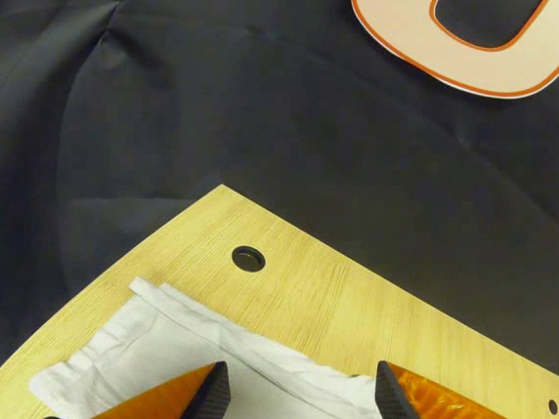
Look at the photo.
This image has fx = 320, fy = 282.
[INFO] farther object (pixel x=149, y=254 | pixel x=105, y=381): pixel x=149, y=254
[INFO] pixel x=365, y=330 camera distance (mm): 429
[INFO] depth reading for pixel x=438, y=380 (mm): 378
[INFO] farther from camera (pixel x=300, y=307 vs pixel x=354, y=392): pixel x=300, y=307
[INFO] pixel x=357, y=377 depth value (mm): 344
